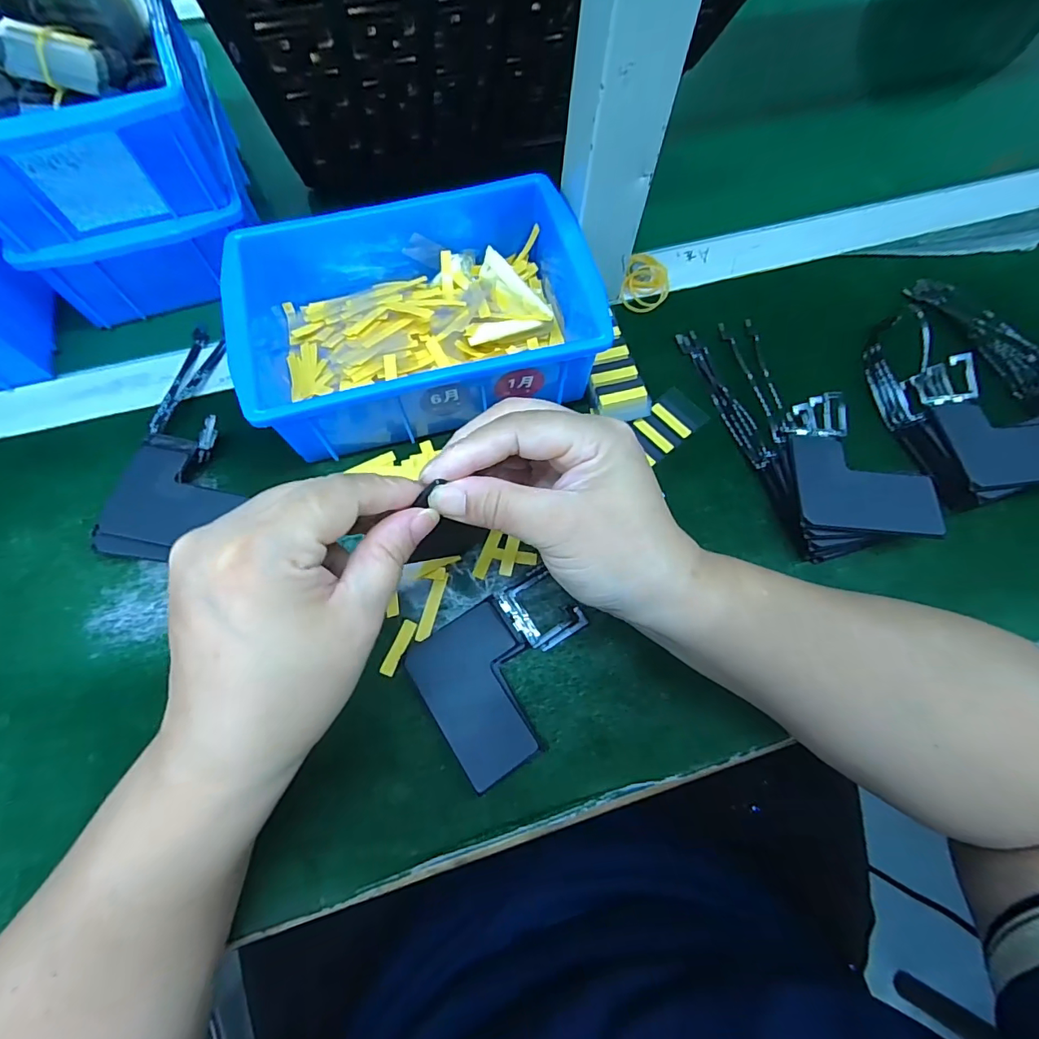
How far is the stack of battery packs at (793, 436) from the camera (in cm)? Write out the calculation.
Edges: (675, 336), (944, 535)
True size ≈ 20.7 cm
Size in the image = √((944 − 675)² + (535 − 336)²) = 335 px
Focal length ≈ 490 px
Depth = focal length × true size / size in the image = 490 × 20.7 / 335 = 30.3 cm
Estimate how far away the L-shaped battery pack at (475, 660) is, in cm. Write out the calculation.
Edges: (433, 719), (587, 618)
True size ≈ 9.5 cm
Size in the image = √((587 − 433)² + (719 − 618)²) = 184 px
Depth = focal length × true size / size in the image = 490 × 9.5 / 184 = 25.3 cm
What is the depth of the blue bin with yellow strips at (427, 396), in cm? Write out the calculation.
Edges: (226, 357), (604, 284)
True size ≈ 23.6 cm
Size in the image = √((604 − 226)² + (357 − 284)²) = 385 px
Depth = focal length × true size / size in the image = 490 × 23.6 / 385 = 30.0 cm
